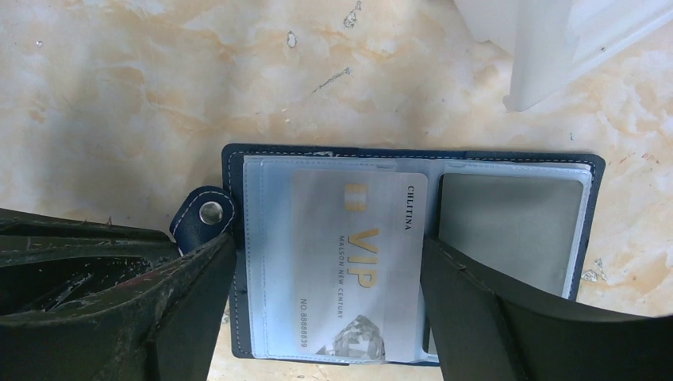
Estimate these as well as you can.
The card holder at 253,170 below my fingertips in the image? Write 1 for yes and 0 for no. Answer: 0.
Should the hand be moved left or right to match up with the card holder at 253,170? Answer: Left for the card holder at 253,170.
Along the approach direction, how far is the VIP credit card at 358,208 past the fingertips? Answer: Something like 0.8 cm.
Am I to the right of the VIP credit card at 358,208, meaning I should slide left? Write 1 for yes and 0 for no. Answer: 0
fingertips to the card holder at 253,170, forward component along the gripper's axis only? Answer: About 2.0 cm, forward only.
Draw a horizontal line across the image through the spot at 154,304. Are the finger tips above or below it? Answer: The finger tips appear above the spot at 154,304 in the image.
